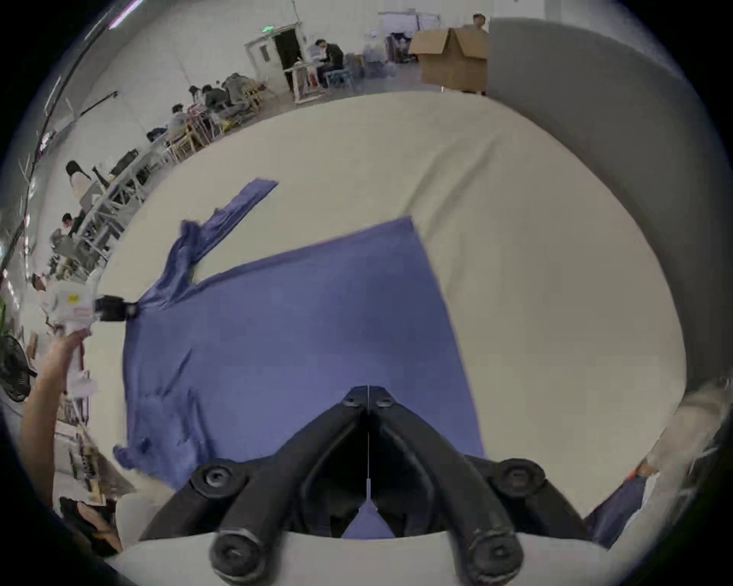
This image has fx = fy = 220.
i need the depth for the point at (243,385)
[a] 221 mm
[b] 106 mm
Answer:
[a]
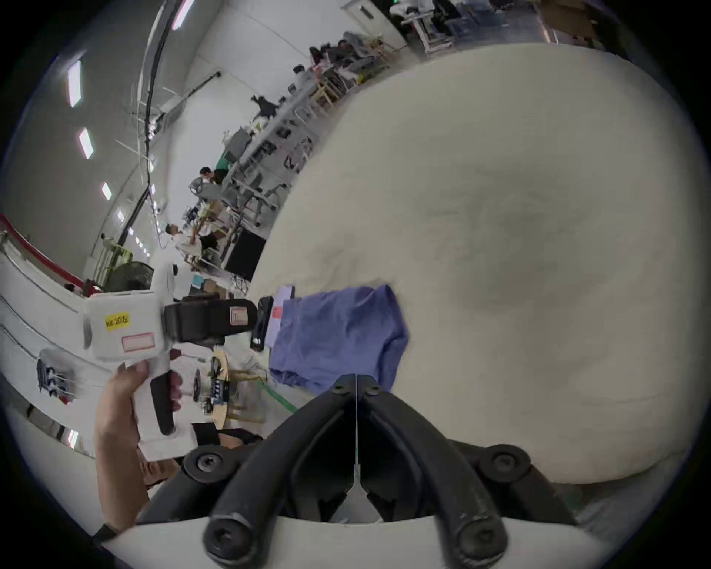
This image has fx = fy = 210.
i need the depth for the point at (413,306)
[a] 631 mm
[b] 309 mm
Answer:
[b]
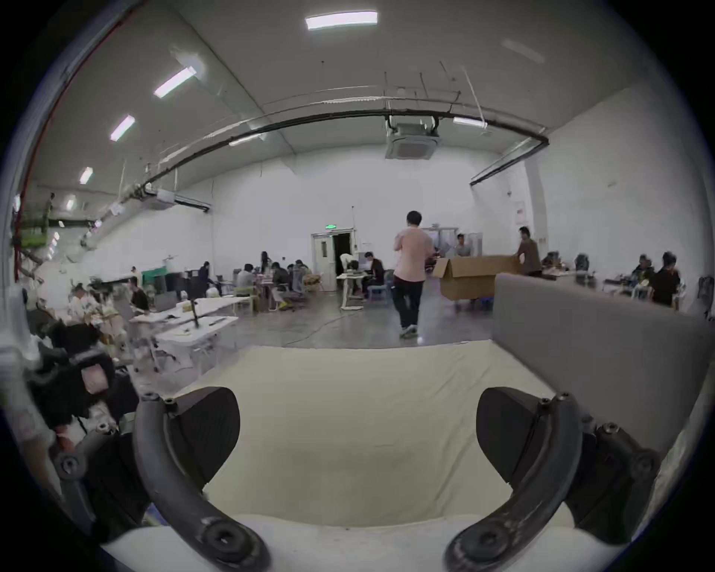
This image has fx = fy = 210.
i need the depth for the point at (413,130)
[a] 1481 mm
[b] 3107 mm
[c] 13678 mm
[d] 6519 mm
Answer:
[b]
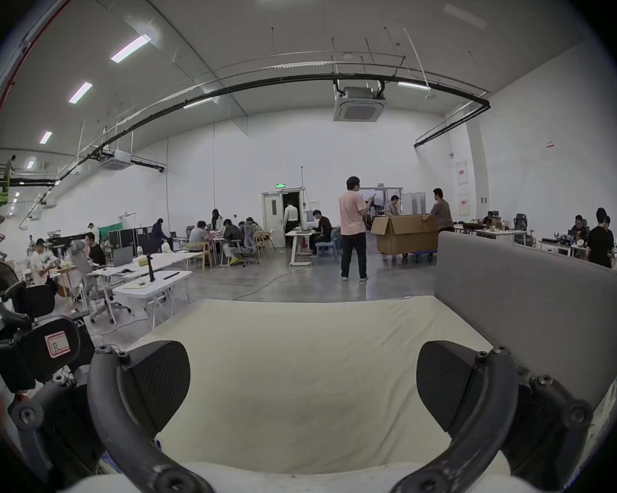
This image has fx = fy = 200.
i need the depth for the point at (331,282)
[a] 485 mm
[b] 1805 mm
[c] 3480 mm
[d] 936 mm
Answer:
[c]
